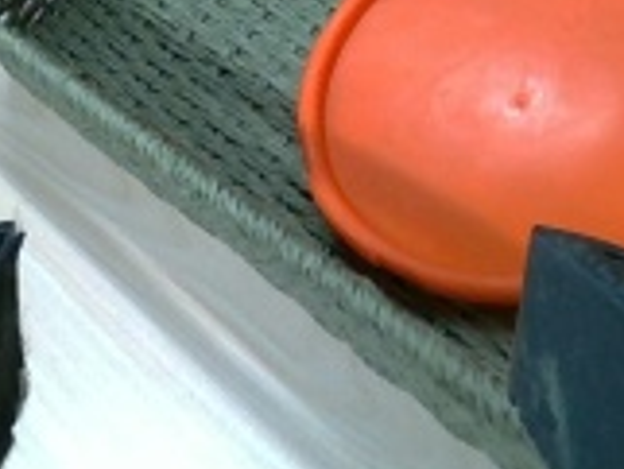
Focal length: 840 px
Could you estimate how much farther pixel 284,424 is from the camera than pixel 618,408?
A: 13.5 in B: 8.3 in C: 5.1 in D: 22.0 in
B

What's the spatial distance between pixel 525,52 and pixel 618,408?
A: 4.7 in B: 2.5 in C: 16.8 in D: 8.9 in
D

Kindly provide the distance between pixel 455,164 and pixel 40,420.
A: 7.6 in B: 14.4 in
A

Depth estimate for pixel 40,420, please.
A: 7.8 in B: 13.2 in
B

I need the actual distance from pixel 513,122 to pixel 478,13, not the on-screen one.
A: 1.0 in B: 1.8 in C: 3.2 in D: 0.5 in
B

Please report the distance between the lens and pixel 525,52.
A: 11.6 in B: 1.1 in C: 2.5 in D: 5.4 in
A

